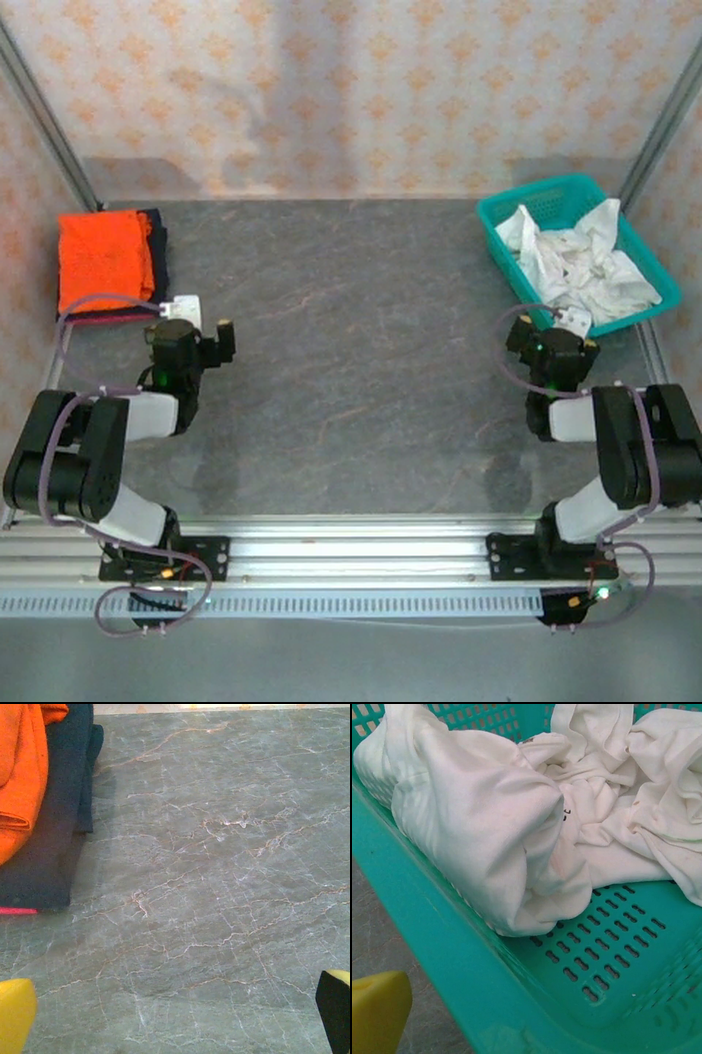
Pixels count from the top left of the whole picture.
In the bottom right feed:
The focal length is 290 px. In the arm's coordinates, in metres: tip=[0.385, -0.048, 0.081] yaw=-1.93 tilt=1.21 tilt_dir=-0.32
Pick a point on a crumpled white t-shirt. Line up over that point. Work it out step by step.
Crumpled white t-shirt: pixel (491, 813)
Spot straight below the gripper: (566, 1038)
Offset right in the picture ≈ -0.024 m
Offset up in the picture ≈ 0.065 m
Picture right, in the arm's axes = (cos(yaw), sin(yaw)) = (cos(-1.93), sin(-1.93)) = (-0.352, -0.936)
Picture up, in the arm's axes = (-sin(yaw), cos(yaw)) = (0.936, -0.352)
Move = offset right × picture right + offset up × picture up = -0.024 × (-0.352, -0.936) + 0.065 × (0.936, -0.352) = (0.069, 0.000) m
New position = tip + move = (0.385, -0.048) + (0.069, 0.000) = (0.454, -0.048) m
Length of the move = √(0.069² + 0.000²) = 0.069 m
Lined up before the move (within 0.02 m)? 0.069 ≥ 0.02, so no
